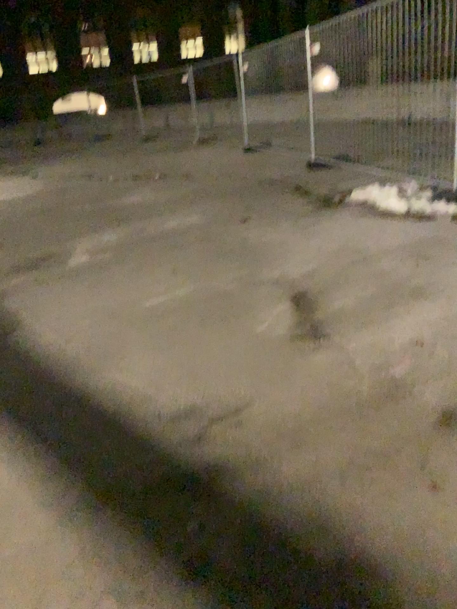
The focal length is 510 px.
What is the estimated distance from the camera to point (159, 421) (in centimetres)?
229

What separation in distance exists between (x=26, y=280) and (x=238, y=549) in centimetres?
340

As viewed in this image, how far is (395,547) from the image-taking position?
5.25 feet

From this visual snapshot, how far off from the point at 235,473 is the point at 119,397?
2.61 feet

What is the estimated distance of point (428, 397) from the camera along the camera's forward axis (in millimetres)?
2250

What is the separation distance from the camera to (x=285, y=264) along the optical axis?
154 inches

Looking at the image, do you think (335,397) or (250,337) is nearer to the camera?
(335,397)

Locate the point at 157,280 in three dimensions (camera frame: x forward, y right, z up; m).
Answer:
(3.92, -0.55, 0.13)

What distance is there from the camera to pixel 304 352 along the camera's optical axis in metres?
2.70

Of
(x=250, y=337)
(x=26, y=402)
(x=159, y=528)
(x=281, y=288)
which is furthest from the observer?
(x=281, y=288)

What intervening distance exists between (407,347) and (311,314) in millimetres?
634

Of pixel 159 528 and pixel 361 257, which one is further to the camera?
pixel 361 257

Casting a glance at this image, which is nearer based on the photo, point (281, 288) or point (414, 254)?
point (281, 288)

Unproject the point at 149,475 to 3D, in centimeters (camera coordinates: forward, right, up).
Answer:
(199, -30, -70)

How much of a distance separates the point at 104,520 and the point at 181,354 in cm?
112

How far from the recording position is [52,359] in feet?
9.56

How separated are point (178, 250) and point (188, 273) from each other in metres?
0.71

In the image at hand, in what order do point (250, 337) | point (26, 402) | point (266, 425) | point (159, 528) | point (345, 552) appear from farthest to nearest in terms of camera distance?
point (250, 337)
point (26, 402)
point (266, 425)
point (159, 528)
point (345, 552)

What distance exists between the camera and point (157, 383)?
8.41 feet

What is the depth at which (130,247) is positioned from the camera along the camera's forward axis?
16.2ft

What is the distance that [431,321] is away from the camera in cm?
284

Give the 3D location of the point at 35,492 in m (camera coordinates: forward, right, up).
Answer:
(1.96, -0.74, -0.76)

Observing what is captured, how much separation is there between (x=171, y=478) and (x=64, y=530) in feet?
1.37
